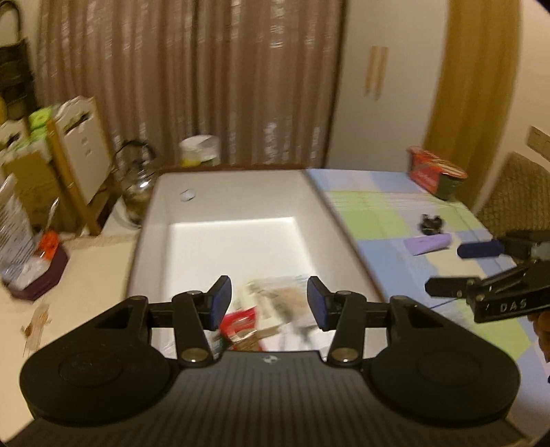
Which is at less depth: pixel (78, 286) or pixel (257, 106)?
pixel (78, 286)
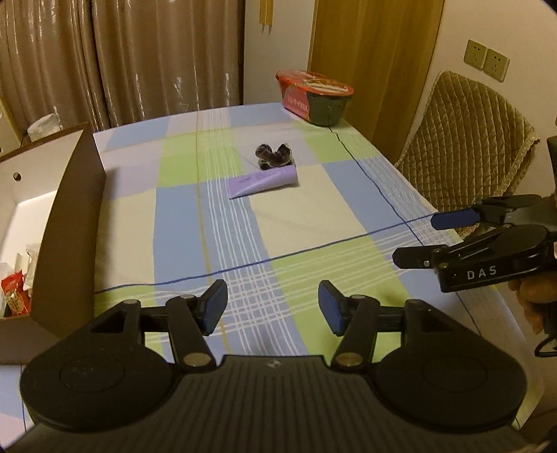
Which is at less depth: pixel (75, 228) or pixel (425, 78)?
pixel (75, 228)
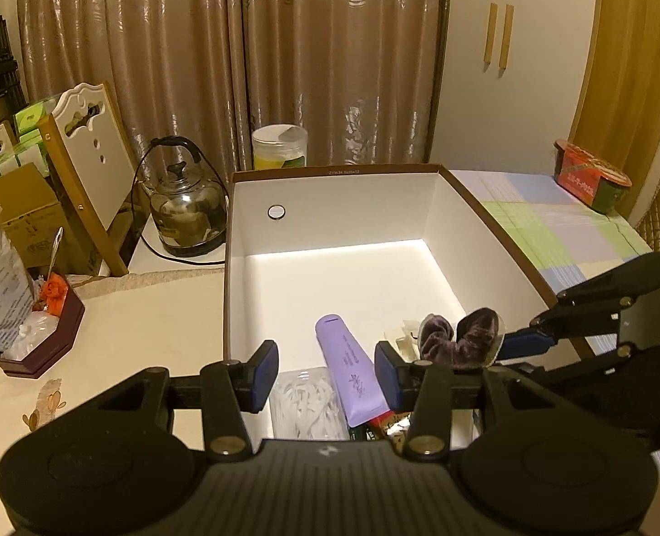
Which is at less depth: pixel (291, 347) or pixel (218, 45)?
pixel (291, 347)
